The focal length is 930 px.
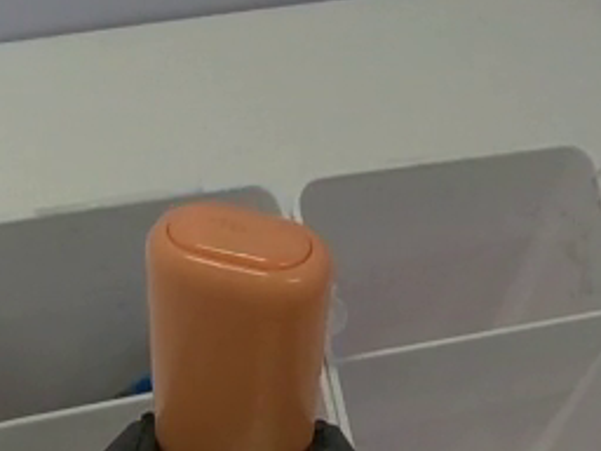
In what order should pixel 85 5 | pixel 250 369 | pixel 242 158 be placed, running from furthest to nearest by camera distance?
pixel 85 5
pixel 242 158
pixel 250 369

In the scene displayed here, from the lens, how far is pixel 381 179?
268 mm

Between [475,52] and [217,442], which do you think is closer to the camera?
[217,442]

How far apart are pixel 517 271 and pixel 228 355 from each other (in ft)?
0.706

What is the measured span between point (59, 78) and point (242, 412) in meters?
0.383

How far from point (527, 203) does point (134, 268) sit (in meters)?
0.124

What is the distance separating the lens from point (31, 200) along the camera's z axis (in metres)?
0.420

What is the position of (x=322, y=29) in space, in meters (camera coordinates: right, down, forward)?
(0.012, -0.108, 0.531)

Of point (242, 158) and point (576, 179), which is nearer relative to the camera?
point (576, 179)

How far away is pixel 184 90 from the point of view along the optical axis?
19.02 inches

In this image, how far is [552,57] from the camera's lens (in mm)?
541

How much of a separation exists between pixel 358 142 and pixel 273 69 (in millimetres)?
67

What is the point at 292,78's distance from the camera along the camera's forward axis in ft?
1.639

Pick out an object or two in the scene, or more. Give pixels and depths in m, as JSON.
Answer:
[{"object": "highlighter", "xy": [238, 327], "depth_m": 0.119}]

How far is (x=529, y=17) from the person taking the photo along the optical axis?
56.5 centimetres

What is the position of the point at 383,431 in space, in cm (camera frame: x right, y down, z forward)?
(2.6, 6.4, 28.3)

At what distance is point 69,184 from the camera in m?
0.430

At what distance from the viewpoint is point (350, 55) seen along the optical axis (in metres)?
0.520
